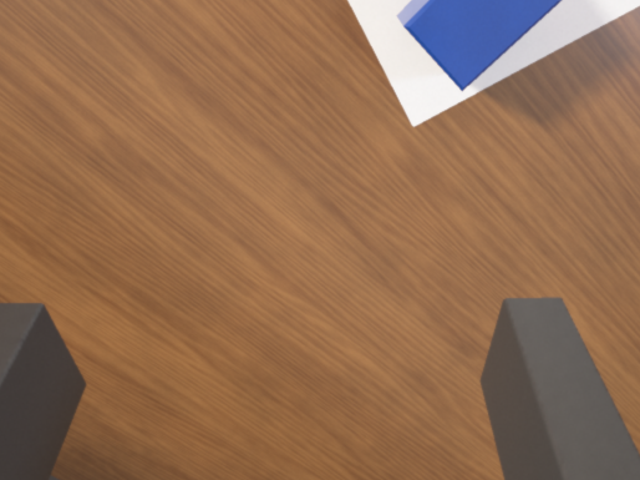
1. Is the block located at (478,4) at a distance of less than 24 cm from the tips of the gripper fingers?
yes
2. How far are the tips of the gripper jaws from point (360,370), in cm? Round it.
23 cm
